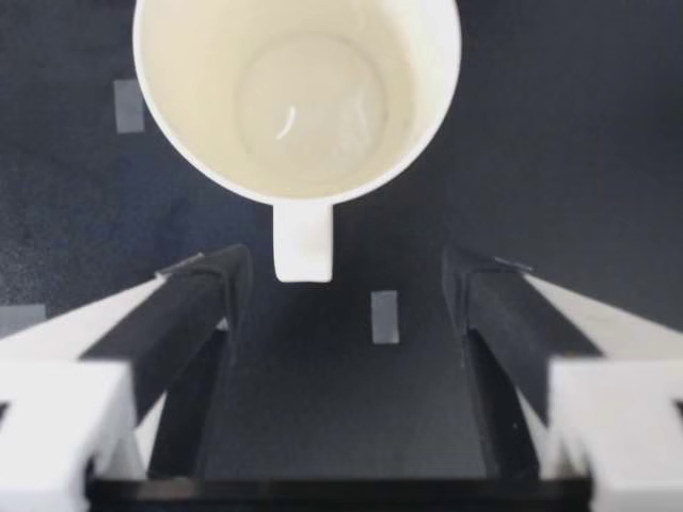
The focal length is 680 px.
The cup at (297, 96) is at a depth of 9.8 in.
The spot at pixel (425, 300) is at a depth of 10.0 in.
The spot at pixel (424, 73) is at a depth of 8.0 in.
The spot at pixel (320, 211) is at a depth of 7.1 in.
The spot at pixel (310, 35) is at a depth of 9.8 in.
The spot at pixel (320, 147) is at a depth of 9.8 in.
